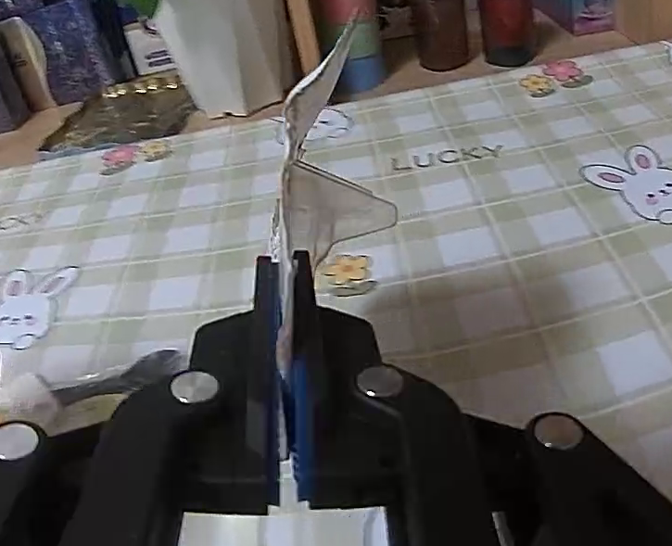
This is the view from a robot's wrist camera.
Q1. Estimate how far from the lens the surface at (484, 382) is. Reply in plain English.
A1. As far as I can tell, the surface at (484, 382) is 11.2 inches from the camera.

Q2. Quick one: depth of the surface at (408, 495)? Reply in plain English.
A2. Seen from the camera, the surface at (408, 495) lies at a depth of 2.6 inches.

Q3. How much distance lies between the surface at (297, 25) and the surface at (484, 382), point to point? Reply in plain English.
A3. The real-world distance between the surface at (297, 25) and the surface at (484, 382) is approximately 16.3 inches.

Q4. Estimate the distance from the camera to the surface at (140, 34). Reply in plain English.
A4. Relative to the camera, the surface at (140, 34) sits at a depth of 30.6 inches.

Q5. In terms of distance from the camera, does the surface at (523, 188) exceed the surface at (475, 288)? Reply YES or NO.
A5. YES

